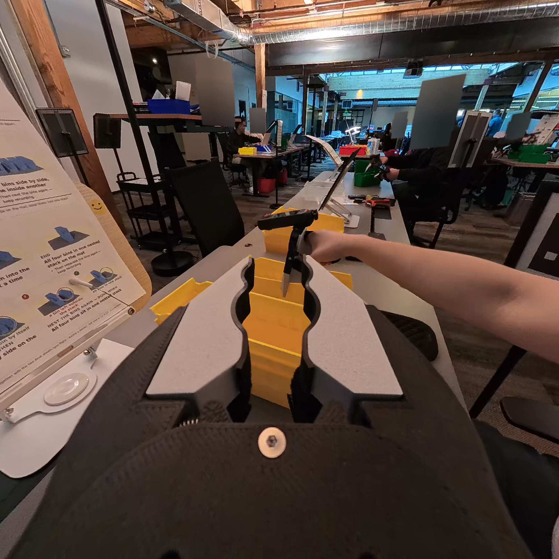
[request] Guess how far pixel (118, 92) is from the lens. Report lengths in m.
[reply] 4.27 metres.
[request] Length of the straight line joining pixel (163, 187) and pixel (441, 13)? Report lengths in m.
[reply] 5.54 metres.
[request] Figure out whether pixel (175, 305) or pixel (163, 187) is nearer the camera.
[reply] Pixel (175, 305).
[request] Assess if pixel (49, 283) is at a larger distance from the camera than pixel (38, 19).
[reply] No.
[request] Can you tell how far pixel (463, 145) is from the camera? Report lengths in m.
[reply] 1.49 metres.
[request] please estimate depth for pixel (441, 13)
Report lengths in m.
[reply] 3.95 metres.
